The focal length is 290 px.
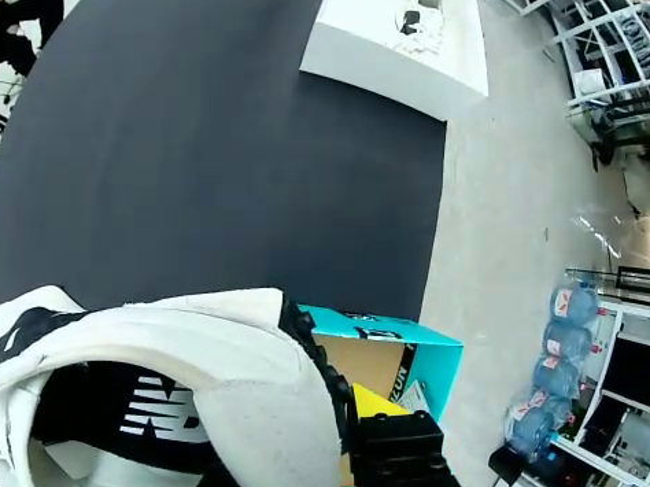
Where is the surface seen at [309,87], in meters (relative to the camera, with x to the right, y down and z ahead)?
(-0.029, -0.281, 0.462)

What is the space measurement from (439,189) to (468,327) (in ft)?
4.154

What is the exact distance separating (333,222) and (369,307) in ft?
0.515

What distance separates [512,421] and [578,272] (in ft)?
4.368

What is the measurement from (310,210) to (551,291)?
86.80 inches

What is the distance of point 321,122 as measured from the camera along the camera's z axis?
1.530ft

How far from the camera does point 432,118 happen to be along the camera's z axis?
1.716ft

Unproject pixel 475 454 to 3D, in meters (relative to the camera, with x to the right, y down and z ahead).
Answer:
(1.151, 1.558, 1.523)

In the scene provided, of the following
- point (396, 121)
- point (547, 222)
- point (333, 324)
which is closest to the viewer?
point (333, 324)

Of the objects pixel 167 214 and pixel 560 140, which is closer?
pixel 167 214

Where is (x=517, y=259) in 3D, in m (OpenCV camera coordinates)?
(1.259, 0.070, 1.587)

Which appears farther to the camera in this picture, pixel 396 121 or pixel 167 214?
pixel 396 121

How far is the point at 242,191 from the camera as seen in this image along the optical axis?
433 mm

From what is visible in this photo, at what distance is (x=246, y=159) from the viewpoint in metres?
0.435

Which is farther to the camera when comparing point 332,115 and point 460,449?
point 460,449

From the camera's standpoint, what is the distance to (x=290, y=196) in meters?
0.451

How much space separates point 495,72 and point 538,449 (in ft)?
9.480

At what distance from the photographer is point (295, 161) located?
0.455 m

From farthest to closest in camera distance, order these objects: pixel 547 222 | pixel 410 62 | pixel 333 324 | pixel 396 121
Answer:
pixel 547 222, pixel 396 121, pixel 410 62, pixel 333 324

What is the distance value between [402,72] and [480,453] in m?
2.438

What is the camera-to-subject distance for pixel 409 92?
1.506ft

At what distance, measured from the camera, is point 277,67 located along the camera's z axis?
44.8 cm

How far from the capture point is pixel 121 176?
38.1cm
